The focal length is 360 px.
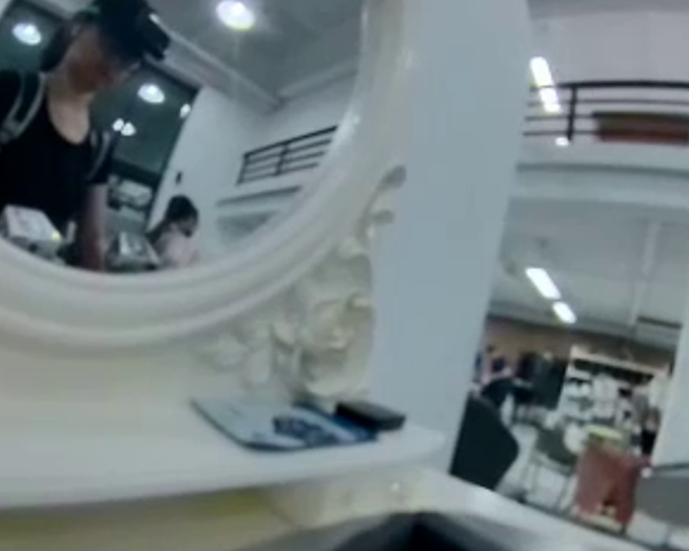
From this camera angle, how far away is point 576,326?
4377 mm

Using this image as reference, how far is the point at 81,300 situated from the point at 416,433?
35.1 cm

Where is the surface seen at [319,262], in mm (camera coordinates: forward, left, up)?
(386, 27, 14)

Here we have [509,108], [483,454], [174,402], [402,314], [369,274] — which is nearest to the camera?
[174,402]

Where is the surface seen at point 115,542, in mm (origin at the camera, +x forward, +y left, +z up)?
(203, 177, -184)

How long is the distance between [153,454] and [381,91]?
450 mm

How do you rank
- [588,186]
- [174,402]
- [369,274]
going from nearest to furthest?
1. [174,402]
2. [369,274]
3. [588,186]

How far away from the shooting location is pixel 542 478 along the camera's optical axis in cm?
257.9

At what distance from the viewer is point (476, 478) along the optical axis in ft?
3.492

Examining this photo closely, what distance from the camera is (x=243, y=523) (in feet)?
0.899

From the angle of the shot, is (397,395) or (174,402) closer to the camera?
(174,402)

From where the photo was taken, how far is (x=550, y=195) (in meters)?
2.588

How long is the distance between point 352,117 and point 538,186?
109.48 inches

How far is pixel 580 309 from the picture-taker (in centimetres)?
427.4

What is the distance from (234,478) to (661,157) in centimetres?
311.7

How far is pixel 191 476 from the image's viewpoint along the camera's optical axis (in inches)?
7.32

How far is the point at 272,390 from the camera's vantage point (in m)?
0.363

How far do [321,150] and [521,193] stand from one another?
9.275ft

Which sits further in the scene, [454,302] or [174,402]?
[454,302]

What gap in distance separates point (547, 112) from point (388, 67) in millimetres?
3374

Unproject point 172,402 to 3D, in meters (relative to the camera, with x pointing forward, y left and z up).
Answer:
(0.288, 0.151, -0.104)

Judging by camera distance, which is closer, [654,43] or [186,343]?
[186,343]

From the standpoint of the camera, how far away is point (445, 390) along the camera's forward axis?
0.742m
